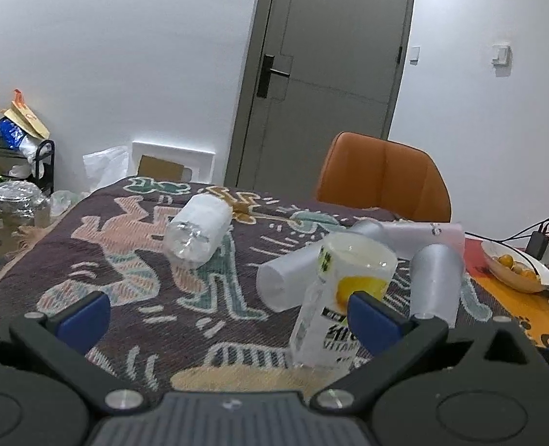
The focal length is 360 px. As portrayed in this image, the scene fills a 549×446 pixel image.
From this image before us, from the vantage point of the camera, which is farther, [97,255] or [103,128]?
[103,128]

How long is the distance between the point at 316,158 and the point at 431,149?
67.0 cm

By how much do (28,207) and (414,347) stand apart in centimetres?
146.2

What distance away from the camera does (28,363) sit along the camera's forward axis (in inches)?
2.70

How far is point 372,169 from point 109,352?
953 mm

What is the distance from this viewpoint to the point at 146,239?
0.458 meters

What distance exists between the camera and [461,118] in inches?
53.47

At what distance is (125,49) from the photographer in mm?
1605

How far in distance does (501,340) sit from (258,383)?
24.0 centimetres

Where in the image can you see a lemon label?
[341, 299]

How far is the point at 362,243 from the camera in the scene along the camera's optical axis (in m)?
0.282

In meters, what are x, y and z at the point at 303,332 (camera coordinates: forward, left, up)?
(0.286, -0.025, -0.090)

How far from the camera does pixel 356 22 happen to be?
1738 millimetres

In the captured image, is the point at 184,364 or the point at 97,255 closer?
the point at 184,364

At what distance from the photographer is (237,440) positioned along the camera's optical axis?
5.0 cm

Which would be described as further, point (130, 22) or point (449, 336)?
point (130, 22)

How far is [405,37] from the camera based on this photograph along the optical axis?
5.921 ft

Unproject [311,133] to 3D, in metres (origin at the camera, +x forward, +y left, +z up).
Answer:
(1.949, -0.211, 0.493)

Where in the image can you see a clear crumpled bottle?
(198, 231)
